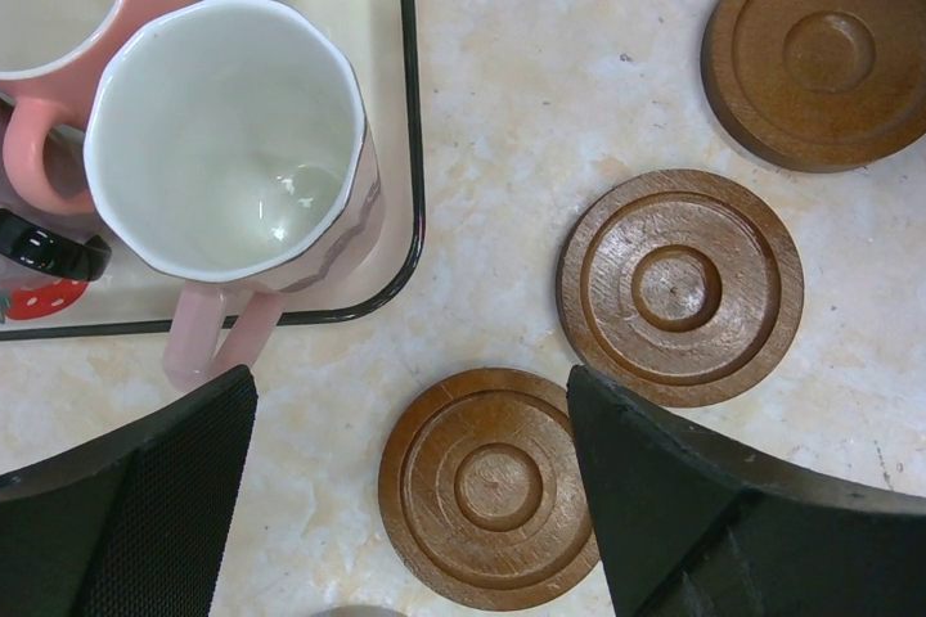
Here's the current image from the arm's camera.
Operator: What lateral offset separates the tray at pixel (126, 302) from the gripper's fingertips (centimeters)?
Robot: left: 14.2
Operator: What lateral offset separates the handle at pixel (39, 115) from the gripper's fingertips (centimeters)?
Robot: left: 12.6
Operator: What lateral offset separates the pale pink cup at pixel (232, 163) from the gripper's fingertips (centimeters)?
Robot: left: 7.8
